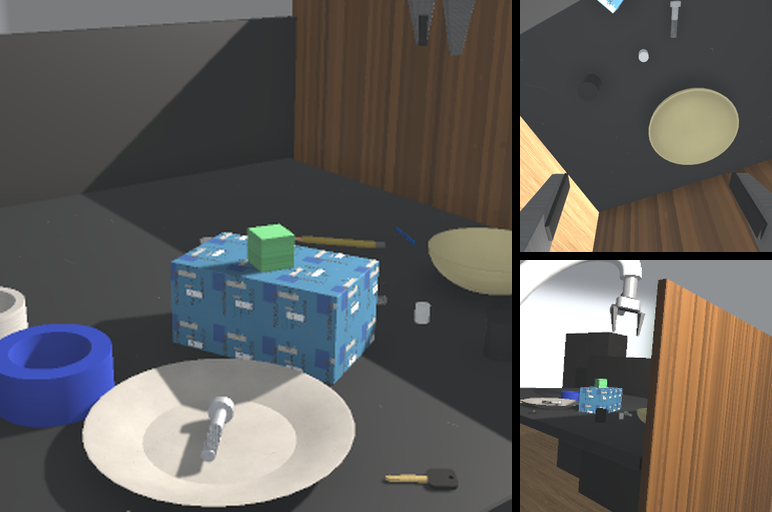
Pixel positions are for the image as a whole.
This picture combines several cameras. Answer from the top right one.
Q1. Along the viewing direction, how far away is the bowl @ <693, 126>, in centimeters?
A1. About 45.3 centimeters.

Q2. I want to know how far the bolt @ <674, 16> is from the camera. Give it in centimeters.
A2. About 34.1 centimeters.

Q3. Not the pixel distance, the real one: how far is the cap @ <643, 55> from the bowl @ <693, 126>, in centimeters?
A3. About 17.6 centimeters.

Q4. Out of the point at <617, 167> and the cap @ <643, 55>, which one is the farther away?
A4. The point at <617, 167>.

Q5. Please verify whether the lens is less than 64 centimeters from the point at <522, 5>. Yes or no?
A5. Yes.

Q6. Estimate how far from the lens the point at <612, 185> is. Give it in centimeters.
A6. About 53.7 centimeters.

